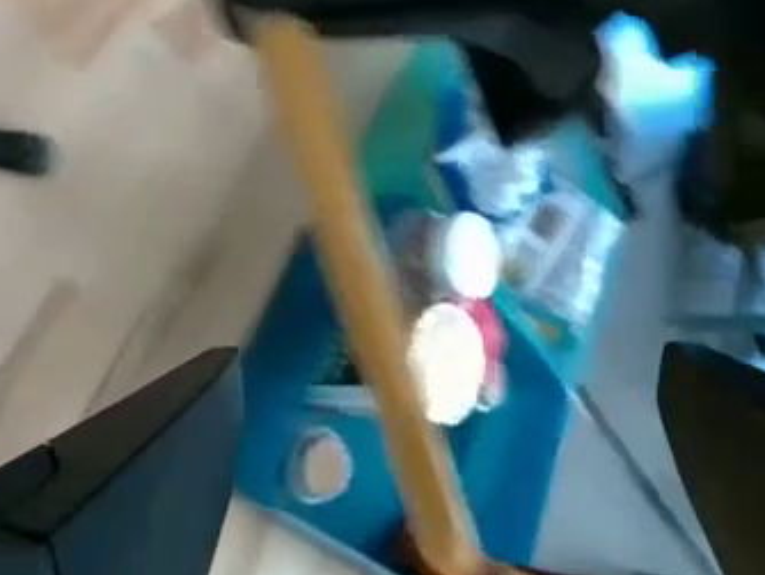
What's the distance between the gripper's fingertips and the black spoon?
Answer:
270 mm
